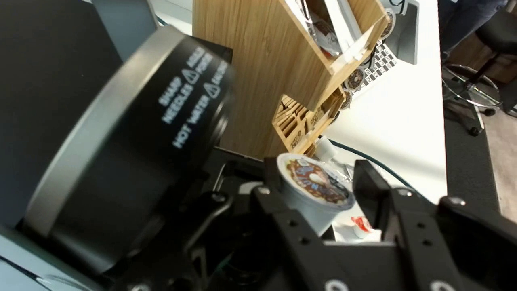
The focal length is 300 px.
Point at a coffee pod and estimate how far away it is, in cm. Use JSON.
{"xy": [315, 192], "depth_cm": 14.7}
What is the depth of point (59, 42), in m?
0.218
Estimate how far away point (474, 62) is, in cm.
245.7
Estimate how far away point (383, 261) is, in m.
0.089
